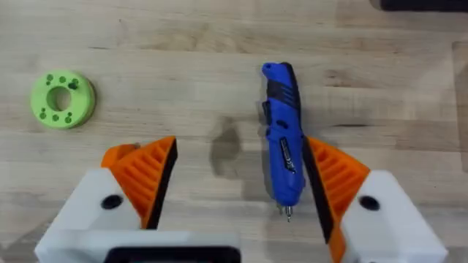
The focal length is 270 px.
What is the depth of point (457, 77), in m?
0.418
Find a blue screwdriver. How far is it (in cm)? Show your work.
Pixel: (281, 105)
Endpoints: (277, 63), (290, 217)
Size in the image = √((290 - 277)² + (217 - 63)²) = 155 px
Real size ≈ 23.4 cm
Depth = focal length × real size / size in the image = 270 × 23.4 / 155 = 40.8 cm
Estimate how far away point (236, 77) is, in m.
0.419
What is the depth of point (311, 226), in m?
0.414
